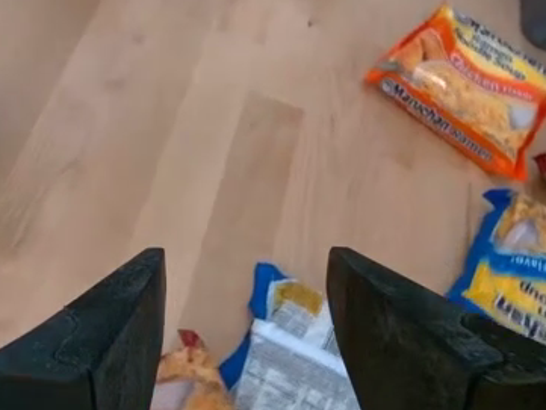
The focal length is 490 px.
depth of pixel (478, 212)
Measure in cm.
39.5 centimetres
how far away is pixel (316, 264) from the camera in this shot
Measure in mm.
342 millimetres
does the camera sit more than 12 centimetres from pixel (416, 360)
no
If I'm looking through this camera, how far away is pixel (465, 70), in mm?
412 millimetres
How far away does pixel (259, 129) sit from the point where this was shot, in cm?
37.4 centimetres
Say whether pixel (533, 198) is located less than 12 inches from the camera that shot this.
no
